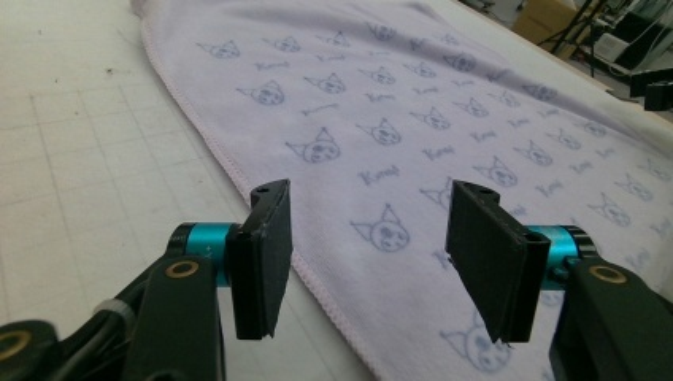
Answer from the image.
Pixel (34,192) sits 0.14 meters from the camera.
In this image, the depth of pixel (270,57) is roughly 0.26 meters.
Pixel (567,267) lies at roughly 0.07 meters from the camera.
